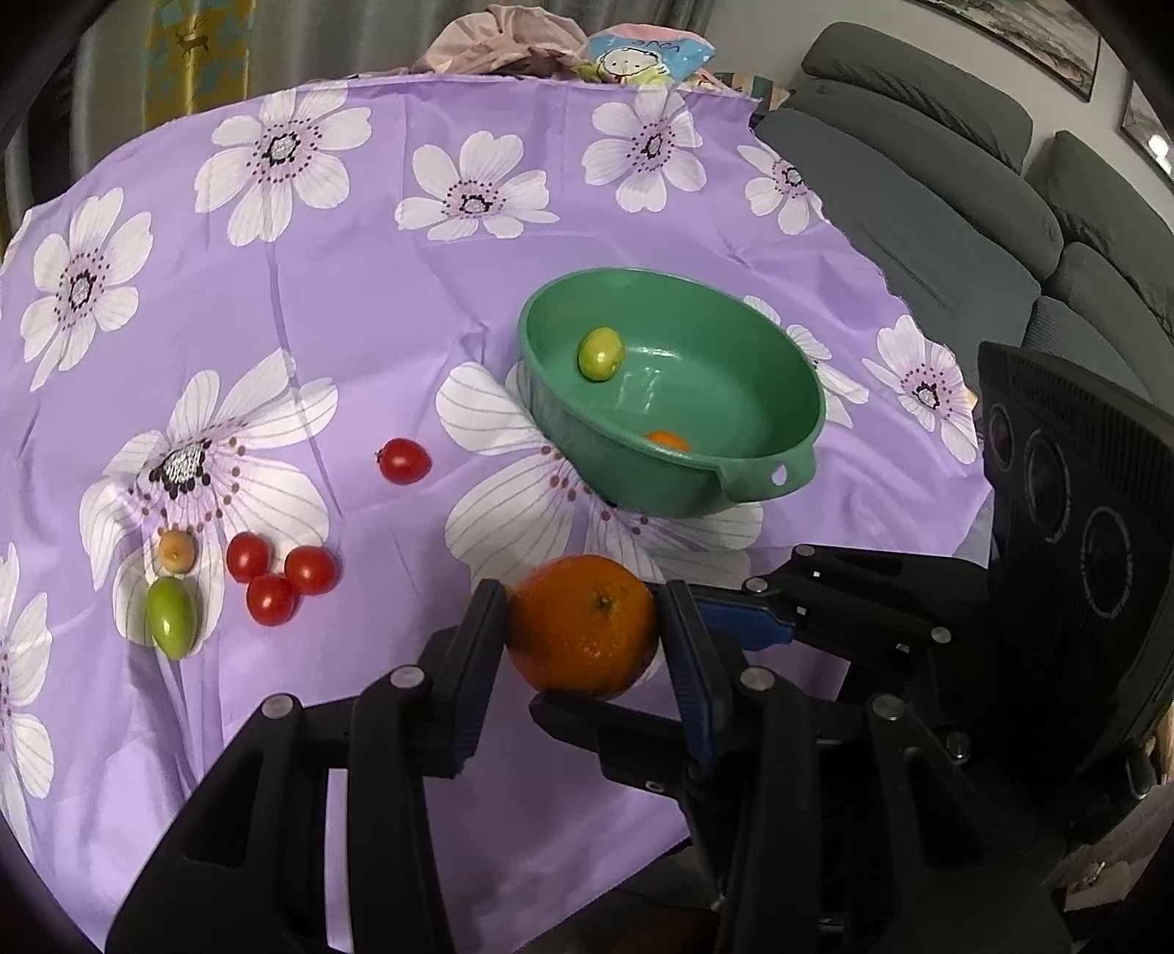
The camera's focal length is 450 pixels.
Right or left? Which way must the purple flowered cloth @ (366,293) be moved for it to appear horizontally centred in the photo?
right
Is the yellow-green fruit @ (600,354) under 2 inches across? Yes or no?
yes
Which horizontal direction in the frame leads the purple flowered cloth @ (366,293) to the big orange @ (582,624)?
right
Hey, can you tell me whether the green bowl @ (763,478) is closer to the camera or farther from it than the yellow-green fruit @ (600,354)?
closer
Would a robot that picked up the green bowl @ (763,478) and carried it to the big orange @ (582,624) need to move it farther from the camera or closer to the camera?
closer
Would a person carrying the lone tomato @ (402,461) over to the green bowl @ (763,478) have to move it toward the right or the left side of the photo?
right
Across the image, toward the yellow-green fruit @ (600,354), which way does the purple flowered cloth @ (366,293) need to go? Left or right?
right
Judging by the image, which way, down or up, should the big orange @ (582,624) go to reach the lone tomato @ (402,461)?
up
